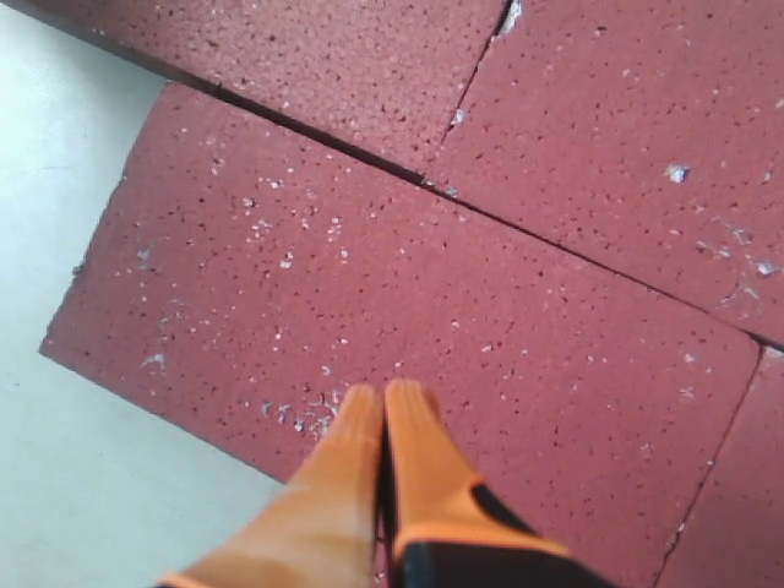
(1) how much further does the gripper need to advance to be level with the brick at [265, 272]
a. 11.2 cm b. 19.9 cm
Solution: a
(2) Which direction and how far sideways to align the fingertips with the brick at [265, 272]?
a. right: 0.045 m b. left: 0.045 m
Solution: b
